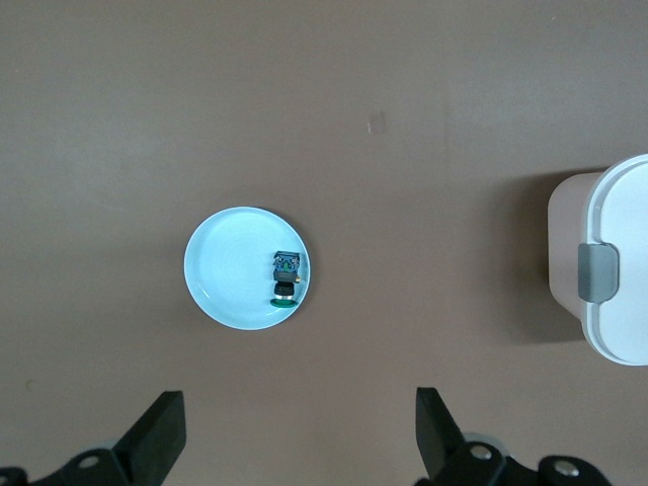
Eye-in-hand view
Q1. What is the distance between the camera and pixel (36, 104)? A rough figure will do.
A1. Approximately 551 mm.

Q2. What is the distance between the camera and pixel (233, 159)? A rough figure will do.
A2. Approximately 556 mm.

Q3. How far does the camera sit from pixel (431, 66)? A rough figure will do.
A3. Approximately 525 mm.

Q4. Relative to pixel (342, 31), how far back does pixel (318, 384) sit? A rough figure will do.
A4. Approximately 95 mm.

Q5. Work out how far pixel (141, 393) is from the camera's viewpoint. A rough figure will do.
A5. Approximately 628 mm.

